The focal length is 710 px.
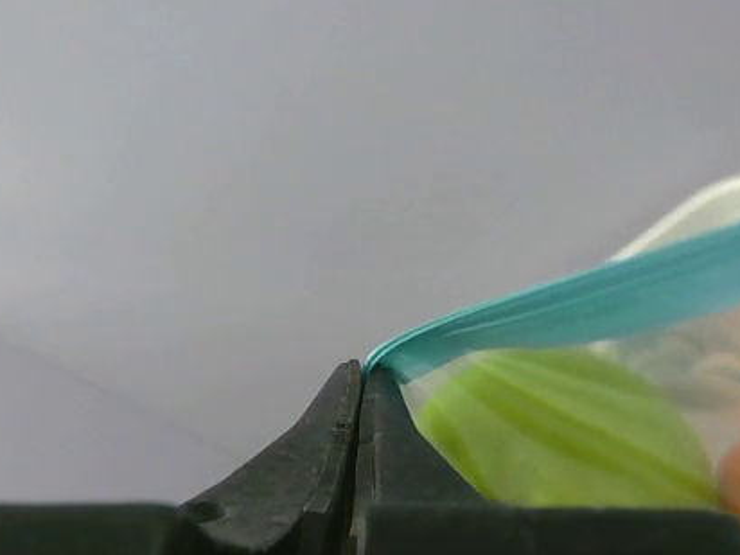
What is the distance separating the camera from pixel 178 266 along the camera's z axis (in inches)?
32.65

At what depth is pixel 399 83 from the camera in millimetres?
603

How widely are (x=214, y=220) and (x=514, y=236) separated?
0.317m

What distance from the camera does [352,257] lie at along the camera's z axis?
29.96 inches

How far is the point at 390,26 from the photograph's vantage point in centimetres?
56.9

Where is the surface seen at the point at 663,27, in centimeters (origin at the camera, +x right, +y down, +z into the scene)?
(21.7, -18.4, 51.7)

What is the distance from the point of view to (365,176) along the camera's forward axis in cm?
68.0

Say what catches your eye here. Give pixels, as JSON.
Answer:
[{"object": "green round fruit", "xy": [564, 424]}]

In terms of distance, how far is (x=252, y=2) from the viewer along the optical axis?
581mm

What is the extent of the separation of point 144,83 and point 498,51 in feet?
1.064

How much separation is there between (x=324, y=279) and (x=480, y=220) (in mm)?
199

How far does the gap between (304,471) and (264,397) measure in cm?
92.3

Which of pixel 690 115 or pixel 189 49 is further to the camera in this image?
pixel 189 49

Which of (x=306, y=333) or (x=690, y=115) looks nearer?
(x=690, y=115)

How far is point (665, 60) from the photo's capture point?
1.754 ft

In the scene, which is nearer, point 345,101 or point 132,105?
point 345,101

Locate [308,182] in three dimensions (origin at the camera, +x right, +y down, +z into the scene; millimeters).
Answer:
(-61, -93, 701)

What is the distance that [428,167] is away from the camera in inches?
25.88
